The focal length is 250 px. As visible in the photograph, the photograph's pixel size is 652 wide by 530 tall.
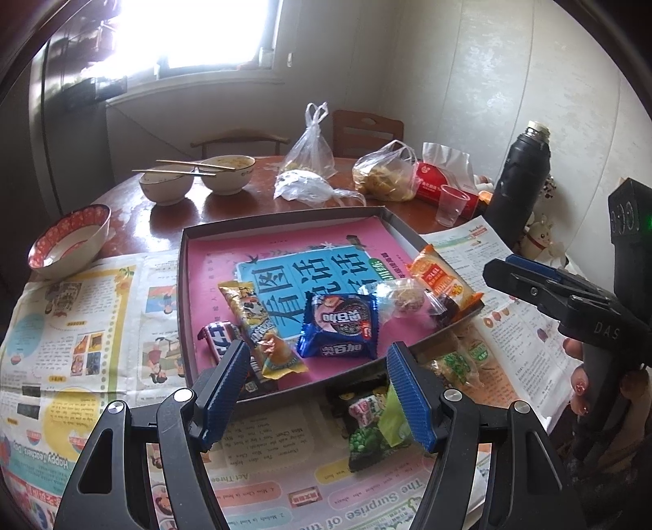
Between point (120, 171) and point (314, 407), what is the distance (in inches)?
55.48

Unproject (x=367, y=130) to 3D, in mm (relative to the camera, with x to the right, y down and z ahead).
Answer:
(243, -778, 1136)

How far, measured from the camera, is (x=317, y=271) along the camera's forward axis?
0.963ft

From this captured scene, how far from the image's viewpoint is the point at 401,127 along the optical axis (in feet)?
3.799

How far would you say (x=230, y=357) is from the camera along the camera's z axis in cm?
9.6

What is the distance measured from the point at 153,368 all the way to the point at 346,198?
0.370 m

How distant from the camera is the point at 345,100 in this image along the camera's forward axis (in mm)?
1172

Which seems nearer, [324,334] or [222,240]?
[324,334]

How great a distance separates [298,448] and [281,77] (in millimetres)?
1420

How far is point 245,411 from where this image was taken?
0.518ft

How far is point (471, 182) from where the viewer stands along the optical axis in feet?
1.638

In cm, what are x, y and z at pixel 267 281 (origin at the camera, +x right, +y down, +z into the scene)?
(-6.0, 0.2, 27.4)

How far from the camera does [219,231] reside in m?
0.303

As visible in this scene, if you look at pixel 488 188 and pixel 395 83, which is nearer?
pixel 488 188

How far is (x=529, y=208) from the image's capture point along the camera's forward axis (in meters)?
0.380

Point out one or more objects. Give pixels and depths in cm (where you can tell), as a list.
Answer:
- yellow wrapper [255, 322]: 20.3 cm
- newspaper [73, 326]

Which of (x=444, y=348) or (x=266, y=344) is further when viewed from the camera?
(x=444, y=348)

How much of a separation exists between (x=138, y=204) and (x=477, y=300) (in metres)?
0.594
